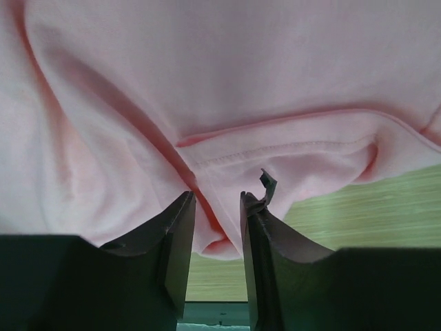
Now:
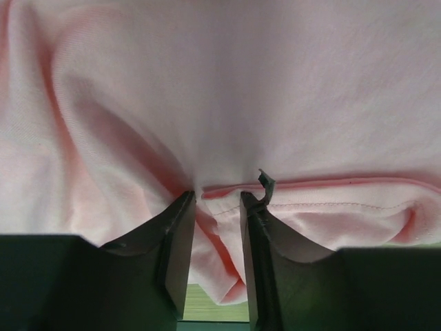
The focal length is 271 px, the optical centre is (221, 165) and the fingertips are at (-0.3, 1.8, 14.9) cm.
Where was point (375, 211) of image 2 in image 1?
[337, 148]
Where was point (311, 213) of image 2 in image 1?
[280, 156]
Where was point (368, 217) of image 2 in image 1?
[332, 156]
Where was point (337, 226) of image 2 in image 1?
[305, 167]
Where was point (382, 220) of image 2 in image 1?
[346, 158]
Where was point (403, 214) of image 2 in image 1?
[366, 151]
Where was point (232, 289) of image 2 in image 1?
[216, 243]
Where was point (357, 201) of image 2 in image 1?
[320, 139]
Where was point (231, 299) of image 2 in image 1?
[214, 252]
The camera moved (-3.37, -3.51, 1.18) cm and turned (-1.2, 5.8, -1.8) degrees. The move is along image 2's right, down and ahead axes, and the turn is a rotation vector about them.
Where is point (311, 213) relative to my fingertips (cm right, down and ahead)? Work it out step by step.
In image 1: (280, 156)
Lens distortion: small
With the camera's turn undone = (280, 156) rotated by (1.2, -5.8, 1.8) degrees = (252, 152)
Shift in y = 152 - 213 = -61 px
Pixels from centre = 152 - 165 = -13 px
Depth = (focal length * move down - pixels from centre * move ahead) / shift = (271 * (-3.51) - (-13) * 1.18) / (-61) = (-951.21 - (-15.34)) / (-61) = -935.87 / (-61) = 15.3 cm
Right of the camera = (x - centre x) * depth / focal length = (311 - 221) * 15.3 / 271 = 5.1 cm
Down from the camera = (y - centre y) * depth / focal length = (213 - 165) * 15.3 / 271 = 2.7 cm
Offset = (right, down, depth) - fingertips = (5.1, 2.7, 15.3) - (-0.3, 1.8, 14.9) = (5.4, 0.9, 0.4) cm
Between the fingers? no
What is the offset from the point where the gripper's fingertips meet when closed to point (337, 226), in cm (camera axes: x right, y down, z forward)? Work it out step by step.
In image 1: (305, 167)
Lens distortion: small
With the camera's turn undone = (305, 167) rotated by (1.2, -5.8, 1.8) degrees = (276, 163)
Shift in y = 163 - 226 = -63 px
Pixels from centre = 163 - 165 = -2 px
Depth = (focal length * move down - pixels from centre * move ahead) / shift = (271 * (-3.51) - (-2) * 1.18) / (-63) = (-951.21 - (-2.36)) / (-63) = -948.85 / (-63) = 15.1 cm
Right of the camera = (x - centre x) * depth / focal length = (337 - 221) * 15.1 / 271 = 6.5 cm
Down from the camera = (y - centre y) * depth / focal length = (226 - 165) * 15.1 / 271 = 3.4 cm
Offset = (right, down, depth) - fingertips = (6.5, 3.4, 15.1) - (-0.3, 1.8, 14.9) = (6.8, 1.6, 0.2) cm
Between the fingers? no
